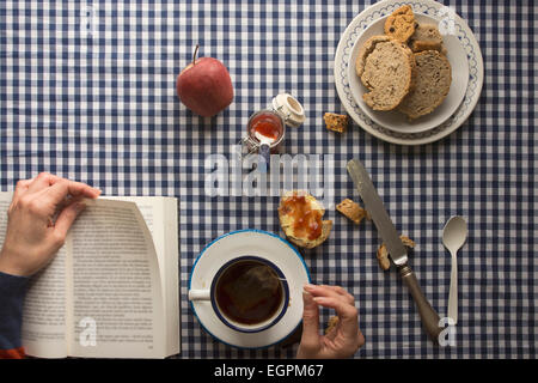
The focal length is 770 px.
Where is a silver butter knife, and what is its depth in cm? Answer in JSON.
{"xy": [392, 245], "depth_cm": 96.7}
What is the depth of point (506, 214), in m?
0.993
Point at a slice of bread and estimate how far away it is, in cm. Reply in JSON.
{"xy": [385, 72], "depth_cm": 94.5}
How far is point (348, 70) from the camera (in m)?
0.963
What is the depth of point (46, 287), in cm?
94.1
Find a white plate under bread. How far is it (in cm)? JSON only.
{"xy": [397, 116], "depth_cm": 96.8}
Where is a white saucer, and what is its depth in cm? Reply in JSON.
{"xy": [256, 249], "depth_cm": 94.5}
